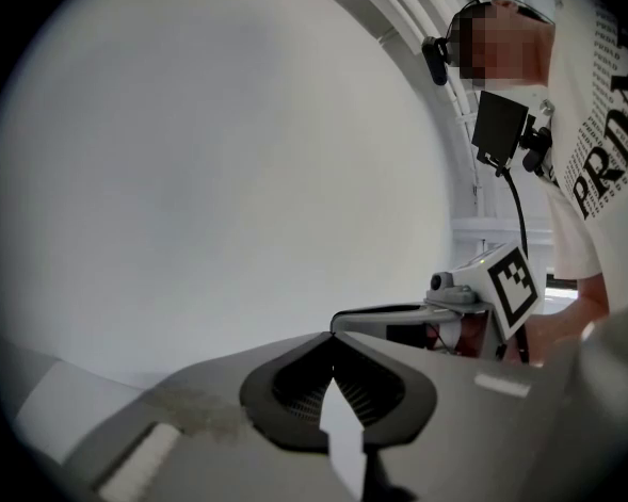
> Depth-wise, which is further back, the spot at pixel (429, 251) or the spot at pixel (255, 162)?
spot at pixel (429, 251)
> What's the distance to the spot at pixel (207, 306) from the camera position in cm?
29
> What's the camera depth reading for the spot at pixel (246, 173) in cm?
32
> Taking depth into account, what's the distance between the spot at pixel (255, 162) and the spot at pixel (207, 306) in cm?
32
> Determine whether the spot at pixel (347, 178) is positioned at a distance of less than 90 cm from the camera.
yep
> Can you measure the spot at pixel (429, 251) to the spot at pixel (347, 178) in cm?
88
